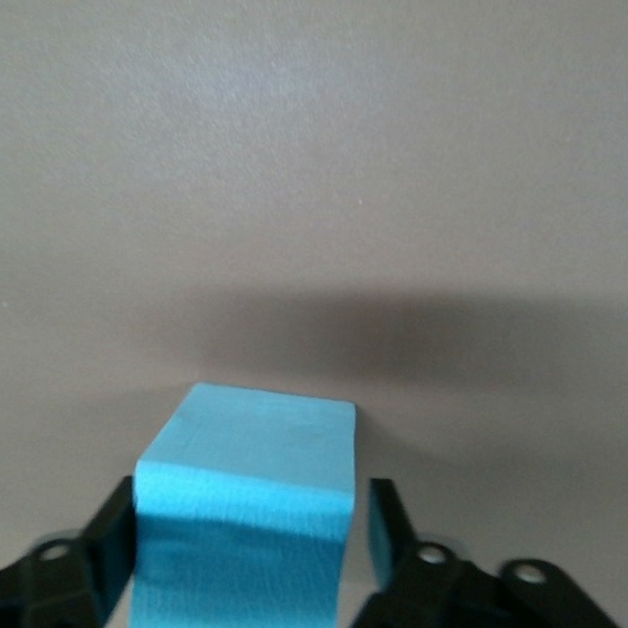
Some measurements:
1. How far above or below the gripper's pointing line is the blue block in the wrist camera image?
2.0 cm up
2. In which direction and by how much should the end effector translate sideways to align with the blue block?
0.3 cm left
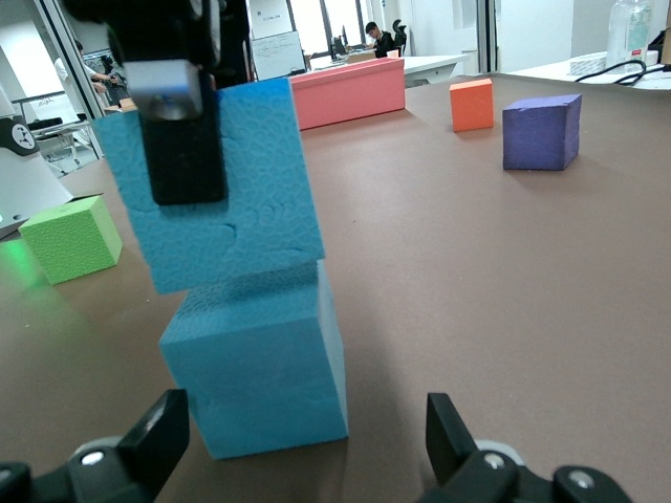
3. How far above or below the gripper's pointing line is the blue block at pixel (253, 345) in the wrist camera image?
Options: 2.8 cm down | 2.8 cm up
2.8 cm up
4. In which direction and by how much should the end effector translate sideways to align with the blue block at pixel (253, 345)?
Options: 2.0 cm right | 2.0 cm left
2.0 cm left
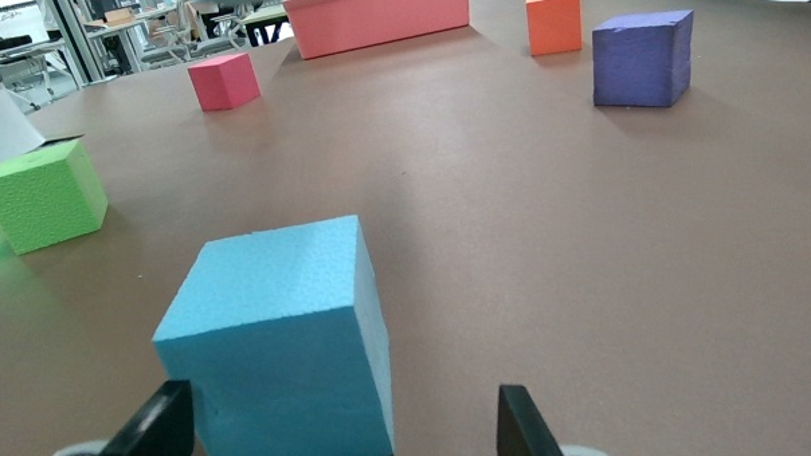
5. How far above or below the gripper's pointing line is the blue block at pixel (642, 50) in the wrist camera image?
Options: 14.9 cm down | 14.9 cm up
14.9 cm up
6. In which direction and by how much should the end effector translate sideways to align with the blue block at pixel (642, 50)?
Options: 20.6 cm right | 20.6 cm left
20.6 cm right
